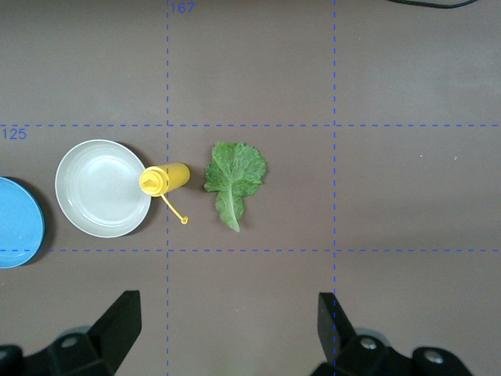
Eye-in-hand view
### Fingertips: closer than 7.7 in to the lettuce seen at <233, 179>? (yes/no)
No

